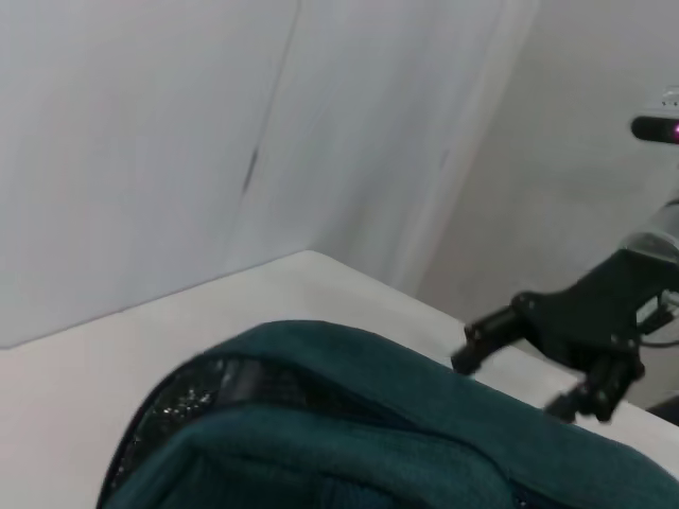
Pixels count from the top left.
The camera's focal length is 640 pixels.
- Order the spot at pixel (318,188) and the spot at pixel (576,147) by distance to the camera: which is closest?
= spot at pixel (318,188)
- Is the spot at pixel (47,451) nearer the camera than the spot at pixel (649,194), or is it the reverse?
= spot at pixel (47,451)
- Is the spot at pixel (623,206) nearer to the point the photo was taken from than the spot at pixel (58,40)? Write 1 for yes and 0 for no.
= 0
